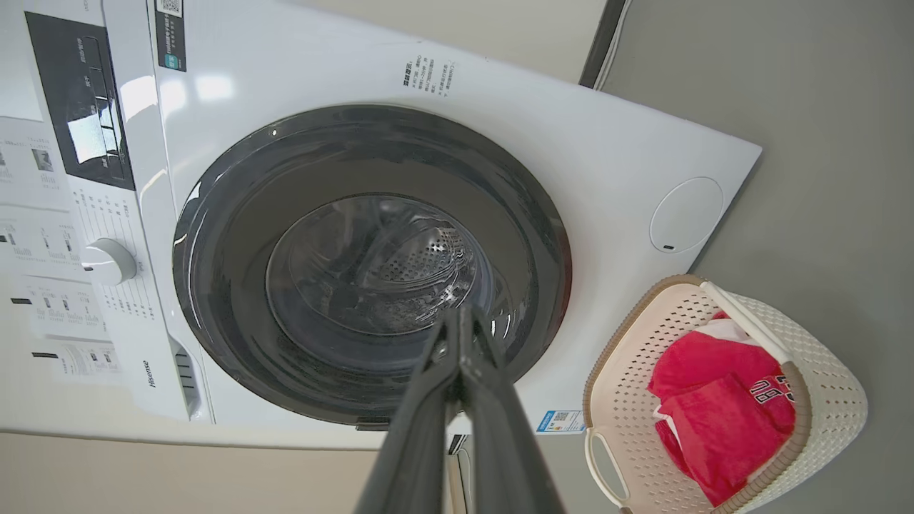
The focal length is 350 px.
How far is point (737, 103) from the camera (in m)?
0.55
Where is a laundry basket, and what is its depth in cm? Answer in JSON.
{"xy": [683, 300], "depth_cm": 47.8}
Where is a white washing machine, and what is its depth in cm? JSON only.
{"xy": [340, 179], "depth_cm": 39.4}
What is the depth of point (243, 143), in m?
0.36
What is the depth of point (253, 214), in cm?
40.3
